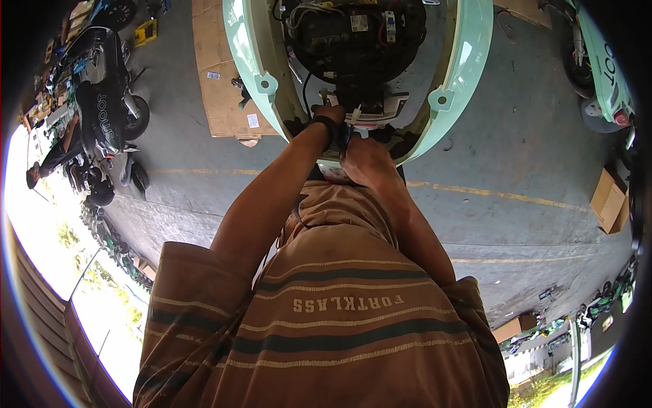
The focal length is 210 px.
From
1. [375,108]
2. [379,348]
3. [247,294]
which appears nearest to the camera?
[379,348]

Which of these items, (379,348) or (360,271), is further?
(360,271)

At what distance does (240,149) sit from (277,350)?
163.5 cm

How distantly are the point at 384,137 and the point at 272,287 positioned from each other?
1002 mm

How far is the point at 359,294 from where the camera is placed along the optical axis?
211 millimetres

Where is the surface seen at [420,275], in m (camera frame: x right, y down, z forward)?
(0.127, 0.098, 0.251)

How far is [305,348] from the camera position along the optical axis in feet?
0.48

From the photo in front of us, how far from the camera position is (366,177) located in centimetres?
31.5

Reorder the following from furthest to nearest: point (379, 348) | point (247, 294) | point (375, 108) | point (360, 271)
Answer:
point (375, 108) → point (360, 271) → point (247, 294) → point (379, 348)

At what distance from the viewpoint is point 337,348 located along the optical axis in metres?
0.15

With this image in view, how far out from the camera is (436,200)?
55.28 inches

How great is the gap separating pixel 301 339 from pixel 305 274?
3.50 inches

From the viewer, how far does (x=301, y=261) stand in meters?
0.27

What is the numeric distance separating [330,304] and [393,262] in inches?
4.40

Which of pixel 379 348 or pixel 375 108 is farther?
pixel 375 108

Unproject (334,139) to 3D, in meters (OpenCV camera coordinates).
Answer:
(0.014, -0.114, 0.370)

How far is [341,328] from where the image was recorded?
169mm

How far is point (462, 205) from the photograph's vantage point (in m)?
1.35

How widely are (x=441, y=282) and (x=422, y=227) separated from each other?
0.10 metres

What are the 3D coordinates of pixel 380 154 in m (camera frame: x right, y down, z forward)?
(0.087, -0.078, 0.325)

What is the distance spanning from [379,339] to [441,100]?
321 mm

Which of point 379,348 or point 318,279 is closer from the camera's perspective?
point 379,348

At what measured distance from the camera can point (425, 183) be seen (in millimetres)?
1348
